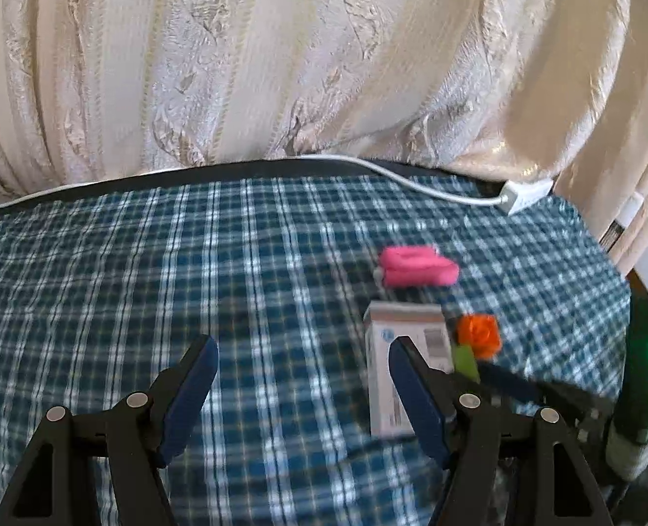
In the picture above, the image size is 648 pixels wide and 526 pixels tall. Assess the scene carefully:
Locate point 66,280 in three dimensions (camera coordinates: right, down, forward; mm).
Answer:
(-248, 19, 214)

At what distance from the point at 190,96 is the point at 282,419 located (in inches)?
13.21

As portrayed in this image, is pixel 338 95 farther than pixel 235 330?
Yes

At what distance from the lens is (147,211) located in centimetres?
29.4

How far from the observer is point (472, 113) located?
0.303 m

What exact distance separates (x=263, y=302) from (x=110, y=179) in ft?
0.980

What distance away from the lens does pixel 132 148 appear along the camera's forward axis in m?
0.303

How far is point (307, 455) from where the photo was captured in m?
0.162

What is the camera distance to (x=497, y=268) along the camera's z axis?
1.009 ft

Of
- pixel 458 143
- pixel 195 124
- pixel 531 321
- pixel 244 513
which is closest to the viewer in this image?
pixel 244 513

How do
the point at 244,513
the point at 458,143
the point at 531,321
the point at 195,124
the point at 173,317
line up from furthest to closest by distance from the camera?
the point at 458,143
the point at 195,124
the point at 531,321
the point at 173,317
the point at 244,513

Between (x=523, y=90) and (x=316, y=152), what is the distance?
363 mm

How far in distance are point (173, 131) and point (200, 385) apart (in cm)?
33.0

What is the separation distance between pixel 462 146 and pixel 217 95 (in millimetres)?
321

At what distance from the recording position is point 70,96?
215 mm

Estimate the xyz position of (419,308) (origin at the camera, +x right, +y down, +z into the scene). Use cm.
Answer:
(7.7, 3.6, 23.3)

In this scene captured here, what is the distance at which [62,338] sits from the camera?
0.578 feet

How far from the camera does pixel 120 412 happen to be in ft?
0.200

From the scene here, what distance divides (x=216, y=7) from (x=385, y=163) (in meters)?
0.303

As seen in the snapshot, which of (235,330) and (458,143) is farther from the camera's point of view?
(458,143)

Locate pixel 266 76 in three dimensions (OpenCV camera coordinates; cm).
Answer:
(-6.1, -21.0, 28.9)

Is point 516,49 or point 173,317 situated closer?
point 173,317

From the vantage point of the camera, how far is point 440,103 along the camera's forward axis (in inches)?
11.75
